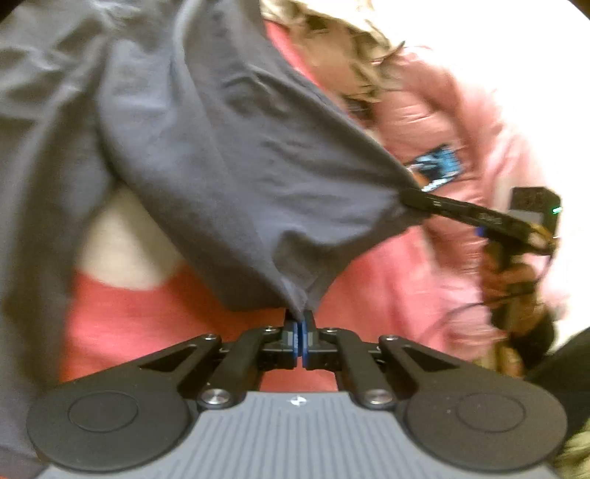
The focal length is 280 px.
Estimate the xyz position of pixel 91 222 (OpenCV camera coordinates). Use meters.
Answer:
(-0.119, -0.019, 0.126)

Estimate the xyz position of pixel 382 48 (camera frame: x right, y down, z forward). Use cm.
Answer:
(16.3, -39.6, 39.8)

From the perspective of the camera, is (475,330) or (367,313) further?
(475,330)

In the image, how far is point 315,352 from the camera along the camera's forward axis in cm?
10.0

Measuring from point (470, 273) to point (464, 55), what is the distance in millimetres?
510

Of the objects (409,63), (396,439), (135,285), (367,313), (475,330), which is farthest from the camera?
(475,330)

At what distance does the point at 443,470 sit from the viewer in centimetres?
3.5

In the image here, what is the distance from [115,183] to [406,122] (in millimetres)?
547

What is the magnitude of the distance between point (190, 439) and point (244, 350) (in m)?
0.042

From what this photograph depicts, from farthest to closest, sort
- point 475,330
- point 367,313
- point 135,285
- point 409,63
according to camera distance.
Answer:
point 475,330 → point 409,63 → point 367,313 → point 135,285

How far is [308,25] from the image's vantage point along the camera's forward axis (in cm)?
37.9

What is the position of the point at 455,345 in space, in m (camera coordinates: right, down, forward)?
(0.392, 0.224, 0.575)

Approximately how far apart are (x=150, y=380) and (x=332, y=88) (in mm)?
502

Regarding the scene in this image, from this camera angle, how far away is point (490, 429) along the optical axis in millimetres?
42

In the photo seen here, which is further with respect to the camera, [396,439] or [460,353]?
[460,353]

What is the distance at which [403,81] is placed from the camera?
0.469 m

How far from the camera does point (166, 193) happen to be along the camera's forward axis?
0.434 feet

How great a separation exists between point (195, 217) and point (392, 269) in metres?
0.343

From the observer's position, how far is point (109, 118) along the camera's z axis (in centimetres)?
12.5

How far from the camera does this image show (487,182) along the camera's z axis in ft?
1.468

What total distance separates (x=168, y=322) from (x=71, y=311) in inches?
2.45

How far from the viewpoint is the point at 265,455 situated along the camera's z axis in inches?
1.72
